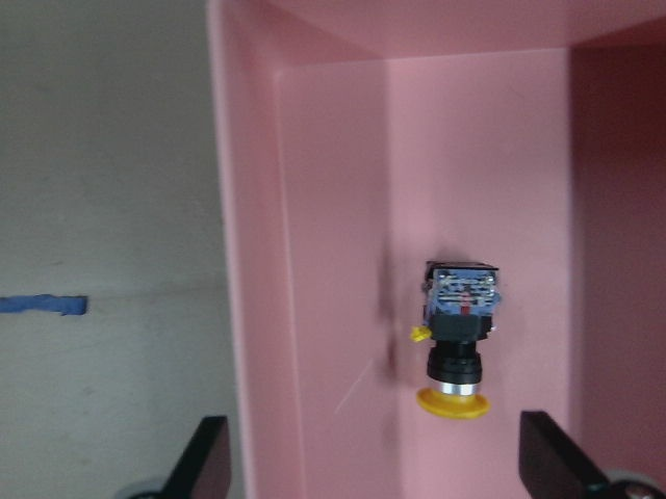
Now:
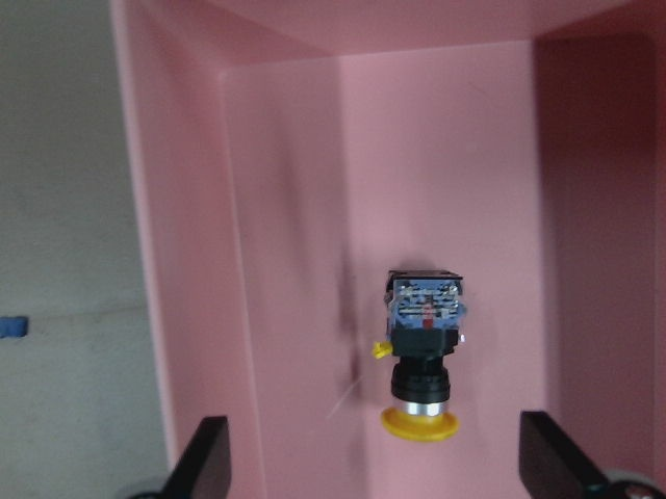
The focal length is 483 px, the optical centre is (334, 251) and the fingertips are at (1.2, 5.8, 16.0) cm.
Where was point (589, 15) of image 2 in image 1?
[625, 26]
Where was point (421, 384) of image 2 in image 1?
[457, 366]
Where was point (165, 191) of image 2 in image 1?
[243, 184]
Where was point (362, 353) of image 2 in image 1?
[399, 337]
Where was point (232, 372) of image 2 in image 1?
[281, 351]
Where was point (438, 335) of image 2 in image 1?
[474, 321]
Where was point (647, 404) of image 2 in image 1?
out of view
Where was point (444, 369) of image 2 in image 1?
[477, 353]
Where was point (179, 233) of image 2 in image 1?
[251, 222]
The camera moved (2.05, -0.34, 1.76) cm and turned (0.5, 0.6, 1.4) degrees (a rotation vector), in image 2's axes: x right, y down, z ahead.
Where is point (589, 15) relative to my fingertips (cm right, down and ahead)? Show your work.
In image 1: (625, 26)
Lens distortion: small
Corrected for the turn = (625, 26) rotated by (-0.5, -0.6, -1.4) degrees = (612, 26)
Disparity in x = 612 − 589 = 23 px
Pixels from centre = 612 − 334 = 278 px
Depth = (focal length × move right − pixels from centre × move ahead) ÷ disparity = (483 × 2.05 − 278 × 1.76) ÷ 23 = (990.15 − 489.28) ÷ 23 = 500.87 ÷ 23 = 21.8 cm
Right of the camera = (x − centre x) × depth ÷ focal length = (589 − 334) × 21.8 ÷ 483 = 11.5 cm
Down from the camera = (y − centre y) × depth ÷ focal length = (15 − 251) × 21.8 ÷ 483 = -10.7 cm
From the fingertips = (right, down, depth) − fingertips = (11.5, -10.7, 21.8) − (1.2, 5.8, 16.0) = (10.3, -16.5, 5.8) cm
Between the fingers? no
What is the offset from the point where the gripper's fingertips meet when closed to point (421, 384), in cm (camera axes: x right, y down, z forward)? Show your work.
In image 1: (457, 366)
Lens distortion: small
Corrected for the turn = (457, 366) rotated by (-0.5, -0.6, -1.4) degrees = (455, 367)
Disparity in x = 455 − 421 = 34 px
Pixels from centre = 455 − 334 = 121 px
Depth = (focal length × move right − pixels from centre × move ahead) ÷ disparity = (483 × 2.05 − 121 × 1.76) ÷ 34 = (990.15 − 212.96) ÷ 34 = 777.19 ÷ 34 = 22.9 cm
Right of the camera = (x − centre x) × depth ÷ focal length = (421 − 334) × 22.9 ÷ 483 = 4.1 cm
Down from the camera = (y − centre y) × depth ÷ focal length = (384 − 251) × 22.9 ÷ 483 = 6.3 cm
From the fingertips = (right, down, depth) − fingertips = (4.1, 6.3, 22.9) − (1.2, 5.8, 16.0) = (2.9, 0.5, 6.9) cm
Between the fingers? no
